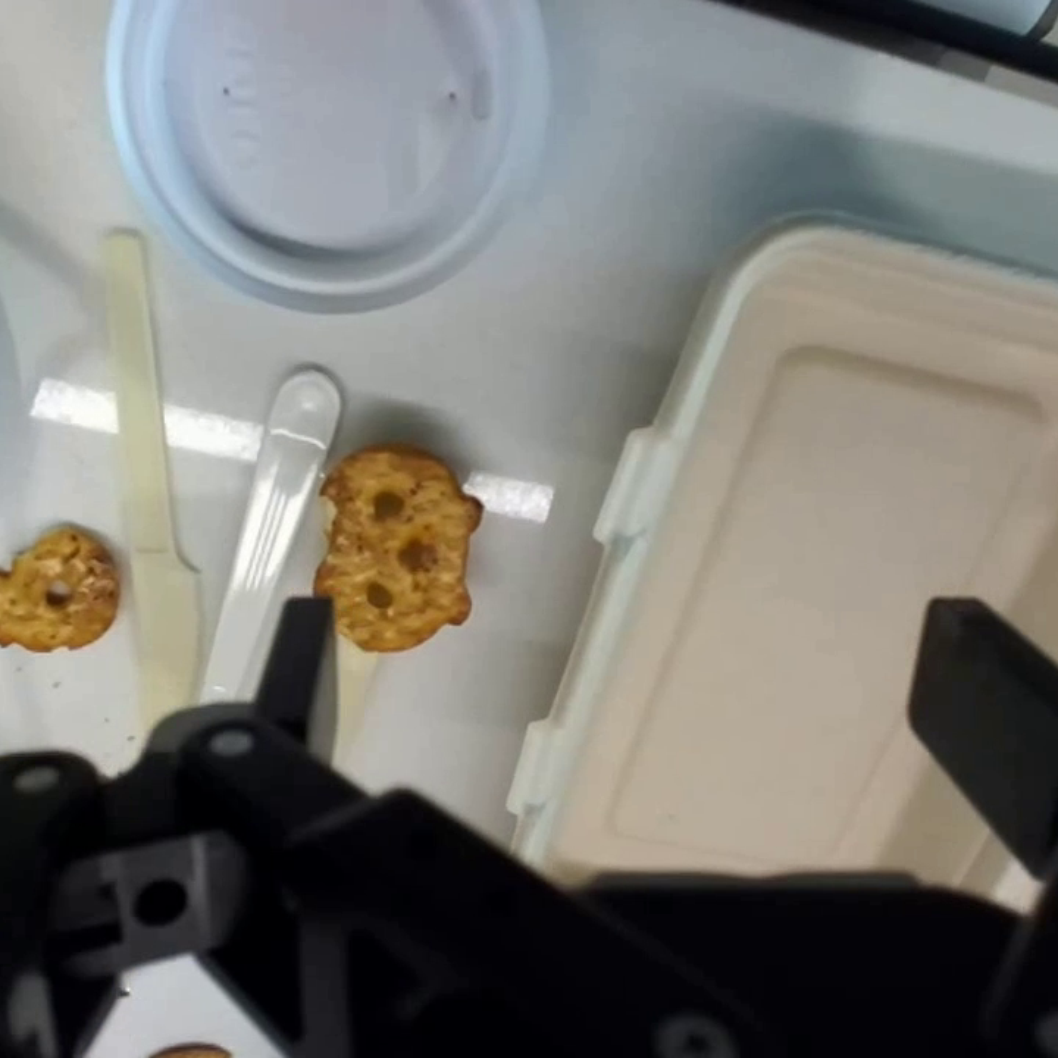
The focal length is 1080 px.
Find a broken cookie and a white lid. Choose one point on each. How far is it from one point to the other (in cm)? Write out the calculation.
Broken cookie: at (44, 592), depth ≈ 28.7 cm
White lid: at (331, 272), depth ≈ 25.4 cm
Offset across the image ≈ 11.1 cm
Depth offset = 28.7 - 25.4 = 3.3 cm
Straight-line distance = √(offset across the image² + depth offset²) = √(11.1² + 3.3²) = 11.6 cm
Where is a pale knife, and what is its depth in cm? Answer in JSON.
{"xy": [138, 426], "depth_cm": 27.4}
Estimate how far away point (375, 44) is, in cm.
23.4
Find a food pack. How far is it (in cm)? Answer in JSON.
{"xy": [795, 589], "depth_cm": 30.5}
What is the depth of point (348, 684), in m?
0.31
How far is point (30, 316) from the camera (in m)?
0.26
